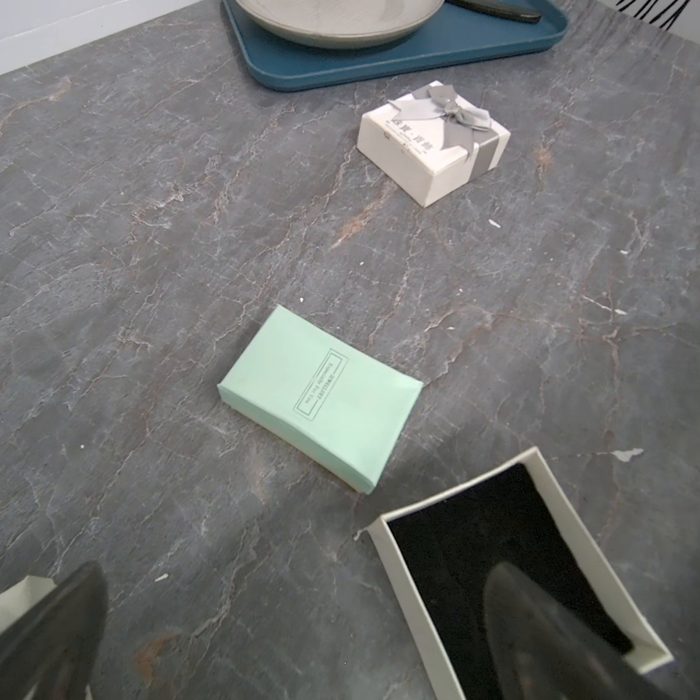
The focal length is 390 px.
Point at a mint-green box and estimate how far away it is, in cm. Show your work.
Position in the image: (326, 397)
Endpoints: (241, 355), (396, 439)
Size in pixels = sqrt((396 - 241)^2 + (439 - 355)^2) = 176 px
Actual size ≈ 7.8 cm
Distance = focal length * actual size / size in pixels = 390 * 7.8 / 176 = 17.3 cm
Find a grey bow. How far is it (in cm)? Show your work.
Position in the image: (436, 98)
Endpoints: (412, 95), (489, 141)
Size in pixels = sqrt((489 - 412)^2 + (141 - 95)^2) = 90 px
Actual size ≈ 6.4 cm
Distance = focal length * actual size / size in pixels = 390 * 6.4 / 90 = 27.7 cm
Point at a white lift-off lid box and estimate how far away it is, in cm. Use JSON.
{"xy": [649, 654], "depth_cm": 13.5}
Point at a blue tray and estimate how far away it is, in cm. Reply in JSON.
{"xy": [462, 35], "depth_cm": 37.5}
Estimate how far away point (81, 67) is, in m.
0.351
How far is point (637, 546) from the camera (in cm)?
17.7
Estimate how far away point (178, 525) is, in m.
0.178
